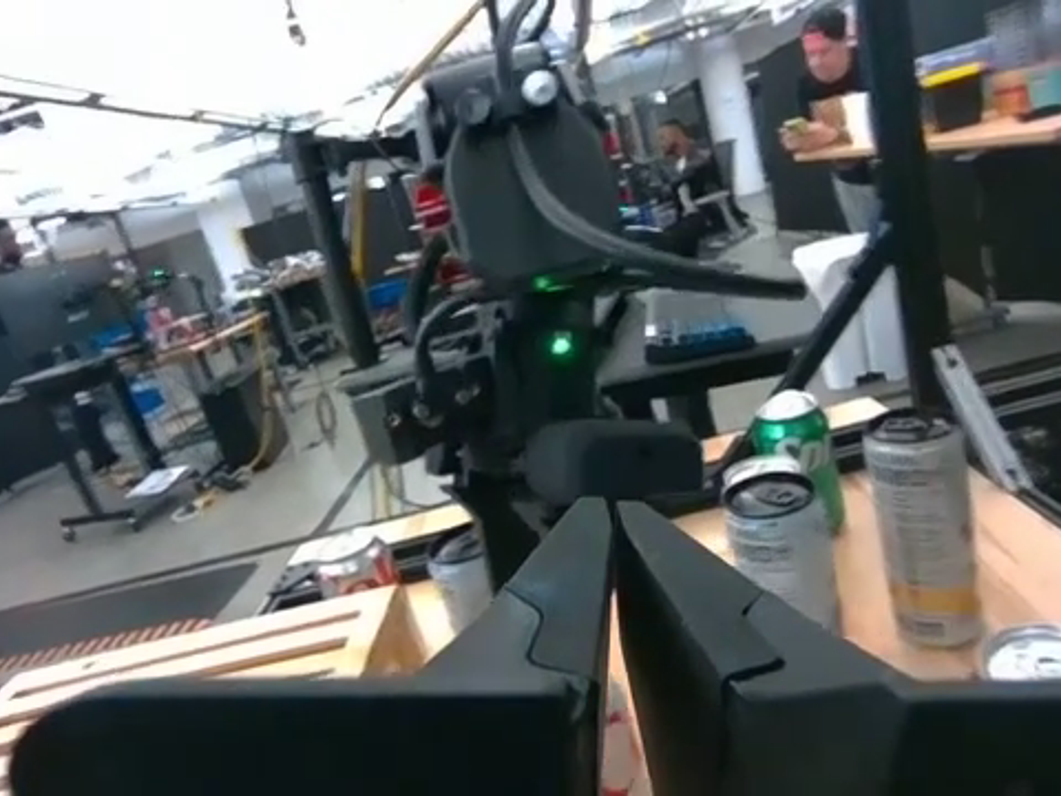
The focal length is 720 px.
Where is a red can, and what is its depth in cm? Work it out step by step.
Position in the image: (354, 567)
Edges: (317, 569), (390, 553)
Size in pixels = sqrt((390 - 317)^2 + (569 - 553)^2) = 75 px
True size ≈ 6.1 cm
Depth = focal length * true size / size in pixels = 720 * 6.1 / 75 = 58.6 cm
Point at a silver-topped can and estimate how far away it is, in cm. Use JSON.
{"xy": [916, 449], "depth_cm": 43.8}
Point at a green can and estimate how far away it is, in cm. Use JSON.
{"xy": [792, 421], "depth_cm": 60.8}
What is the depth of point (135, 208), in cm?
481.9
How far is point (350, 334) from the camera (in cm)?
121.9
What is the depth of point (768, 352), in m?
1.02
